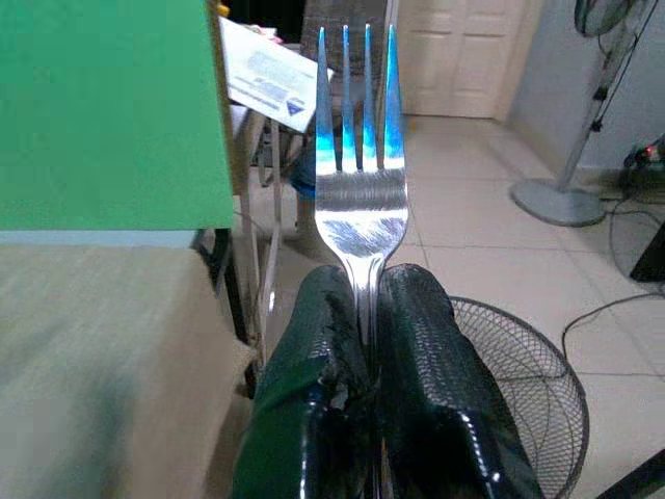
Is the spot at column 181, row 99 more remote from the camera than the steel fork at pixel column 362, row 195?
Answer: yes
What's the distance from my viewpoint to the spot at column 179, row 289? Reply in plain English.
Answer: Close to 12.2 inches.
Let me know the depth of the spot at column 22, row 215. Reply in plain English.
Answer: The depth is 13.1 inches.
